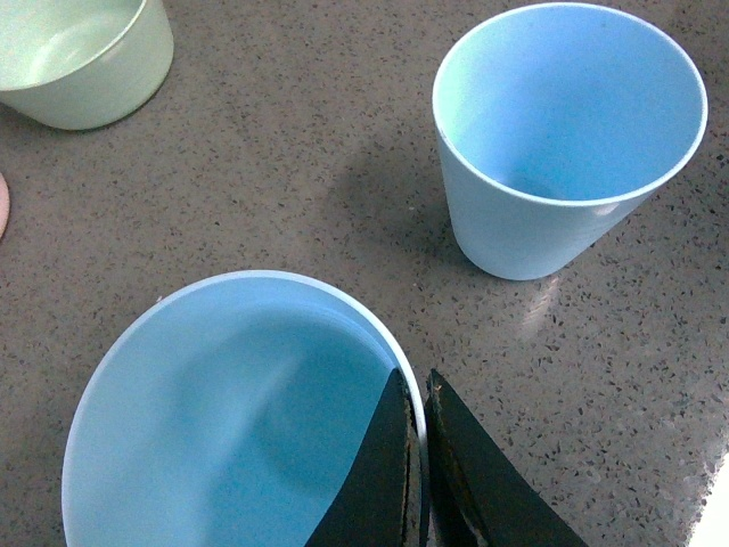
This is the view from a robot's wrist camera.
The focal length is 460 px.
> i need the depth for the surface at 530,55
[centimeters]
~15.6 centimeters
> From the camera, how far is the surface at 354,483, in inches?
~2.6 inches
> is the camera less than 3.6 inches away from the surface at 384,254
nope
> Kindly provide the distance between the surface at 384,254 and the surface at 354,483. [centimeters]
~15.4 centimeters
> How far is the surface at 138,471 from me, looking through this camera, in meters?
~0.111 meters
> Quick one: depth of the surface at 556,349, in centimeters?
~18.9 centimeters
